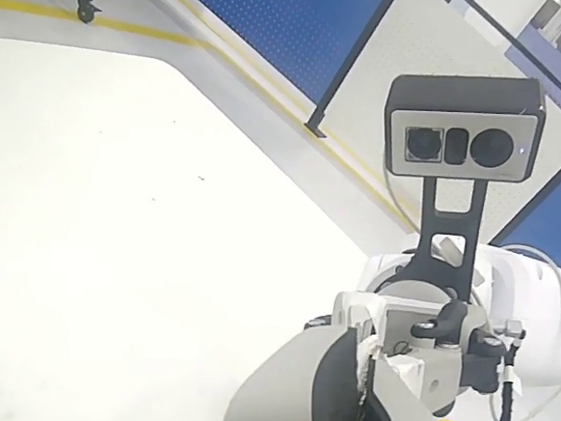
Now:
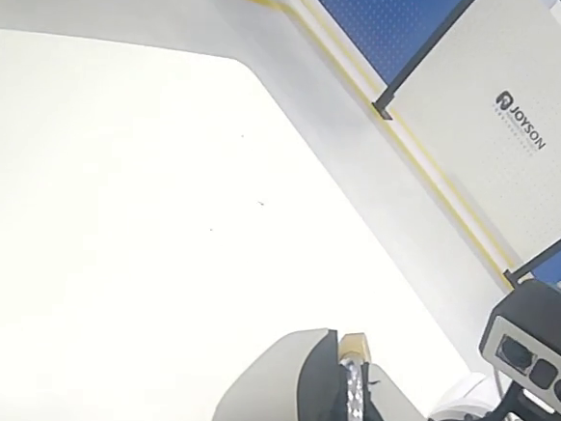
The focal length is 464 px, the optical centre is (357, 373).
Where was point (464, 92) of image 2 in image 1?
hidden
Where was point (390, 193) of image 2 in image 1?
[336, 205]
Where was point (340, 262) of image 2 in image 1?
[291, 229]
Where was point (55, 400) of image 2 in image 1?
[7, 340]
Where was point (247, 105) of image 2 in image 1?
[177, 96]
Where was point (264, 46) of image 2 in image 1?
[191, 81]
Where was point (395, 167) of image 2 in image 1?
[337, 181]
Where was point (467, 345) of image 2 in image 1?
hidden
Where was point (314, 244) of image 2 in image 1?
[262, 214]
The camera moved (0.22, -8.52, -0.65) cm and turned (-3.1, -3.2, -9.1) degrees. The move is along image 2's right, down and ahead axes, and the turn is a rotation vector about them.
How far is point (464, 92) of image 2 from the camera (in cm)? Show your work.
In image 1: hidden, so can't triangulate
Depth by eye ≈ 274.2 cm
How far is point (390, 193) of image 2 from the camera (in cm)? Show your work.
In image 1: (336, 205)
Lens distortion: small
Corrected for the turn = (336, 205) rotated by (3.1, 3.2, 9.1) degrees = (391, 177)
Disparity in y = 177 − 193 = -16 px
Pixels from centre = 177 − 373 = -196 px
Depth = (focal length × move down − pixels from centre × move ahead) ÷ disparity = (464 × (-8.52) − (-196) × (-0.65)) ÷ (-16) = (-3953.28 − 127.4) ÷ (-16) = -4080.68 ÷ (-16) = 255.0 cm
